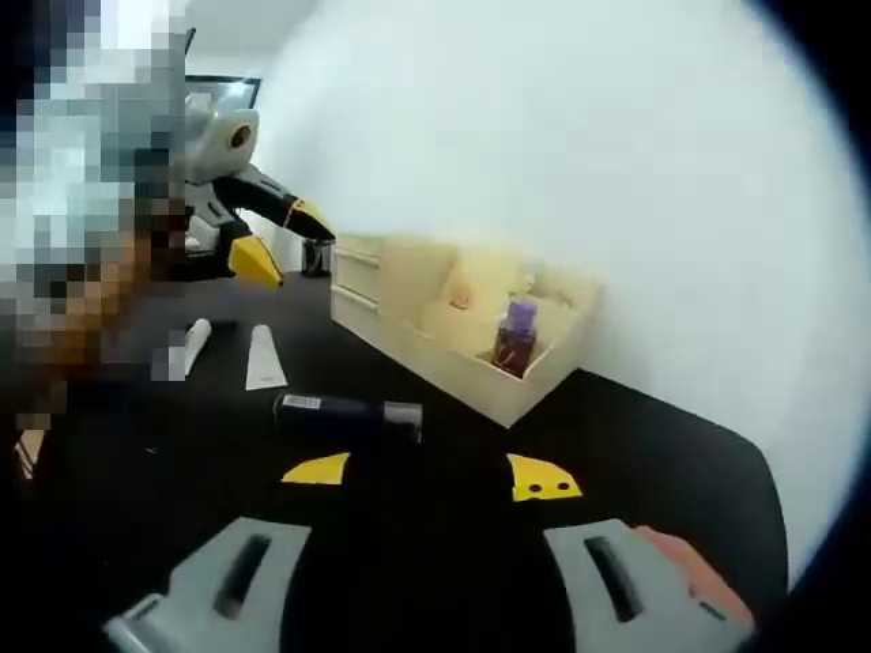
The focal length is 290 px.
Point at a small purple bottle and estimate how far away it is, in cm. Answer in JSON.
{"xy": [515, 339], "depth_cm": 26.1}
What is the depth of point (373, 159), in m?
0.655
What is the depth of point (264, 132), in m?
1.332
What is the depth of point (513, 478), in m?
0.093
